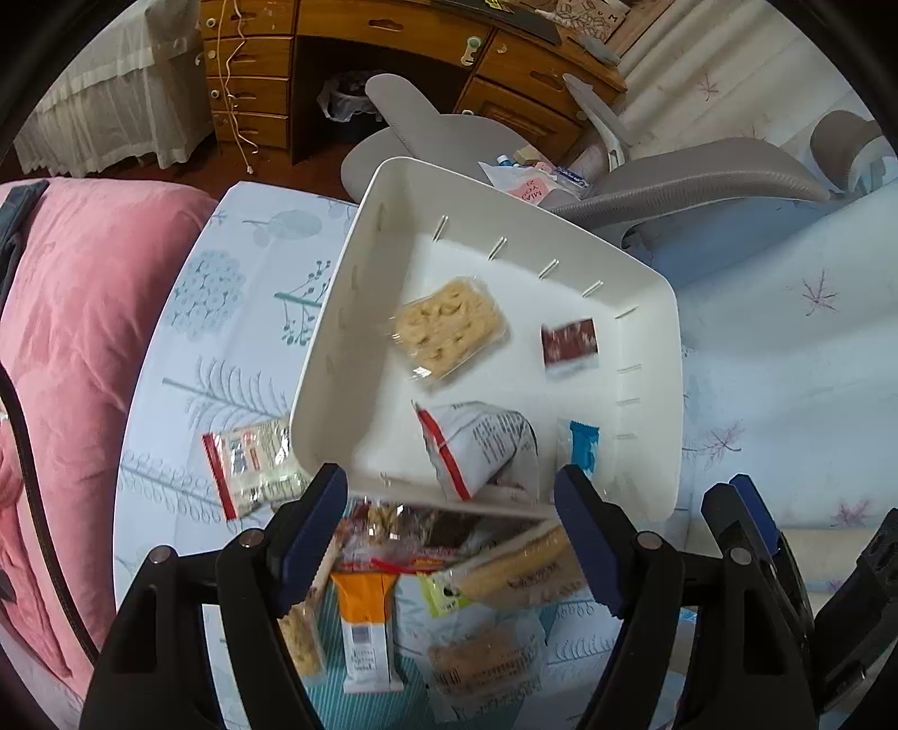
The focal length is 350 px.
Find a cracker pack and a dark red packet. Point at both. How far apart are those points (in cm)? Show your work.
Cracker pack: at (449, 323), depth ≈ 27.8 cm
Dark red packet: at (567, 340), depth ≈ 32.9 cm
Difference in the image plane ≈ 11.9 cm
Depth difference = 32.9 - 27.8 = 5.1 cm
Total distance = √(difference in the image plane² + depth difference²) = √(11.9² + 5.1²) = 12.9 cm
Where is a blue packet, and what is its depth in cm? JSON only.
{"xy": [583, 449], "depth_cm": 32.7}
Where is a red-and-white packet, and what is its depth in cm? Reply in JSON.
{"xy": [252, 466], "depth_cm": 22.5}
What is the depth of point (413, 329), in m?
0.271
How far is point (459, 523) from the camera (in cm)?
24.2
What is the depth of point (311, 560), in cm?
8.0
